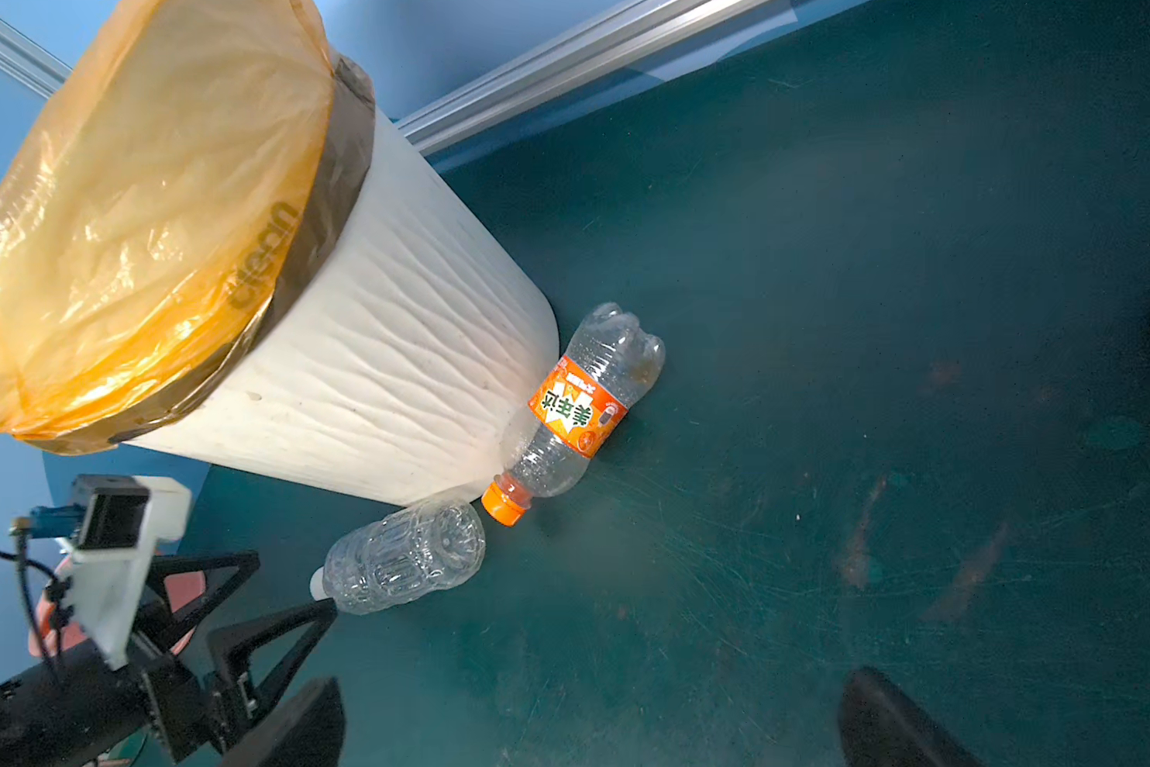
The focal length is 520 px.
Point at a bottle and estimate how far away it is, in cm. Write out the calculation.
Position in the image: (607, 371)
Endpoints: (497, 520), (639, 323)
Apparent size = sqrt((639 - 497)**2 + (520 - 323)**2) = 243 px
Actual size ~ 15.5 cm
Distance = focal length * actual size / apparent size = 520 * 15.5 / 243 = 33.2 cm
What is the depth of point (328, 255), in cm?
25.0
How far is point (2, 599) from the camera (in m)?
0.590
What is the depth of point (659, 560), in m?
0.323
